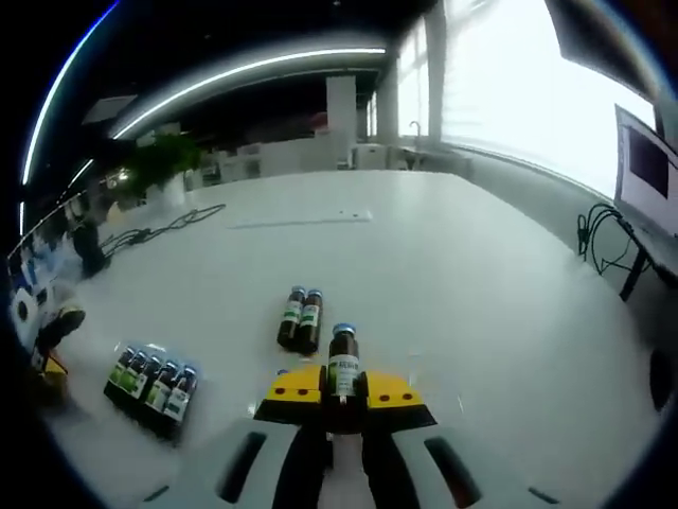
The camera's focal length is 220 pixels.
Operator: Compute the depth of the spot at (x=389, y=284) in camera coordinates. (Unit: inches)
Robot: ~9.9 in
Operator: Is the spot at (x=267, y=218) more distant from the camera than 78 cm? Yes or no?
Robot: no
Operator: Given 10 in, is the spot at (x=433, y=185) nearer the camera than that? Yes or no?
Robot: no
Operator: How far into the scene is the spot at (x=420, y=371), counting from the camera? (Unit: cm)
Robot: ~15.4 cm
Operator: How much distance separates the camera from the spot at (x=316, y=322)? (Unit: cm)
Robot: ~18.7 cm
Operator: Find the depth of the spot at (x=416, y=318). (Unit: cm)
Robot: ~20.4 cm
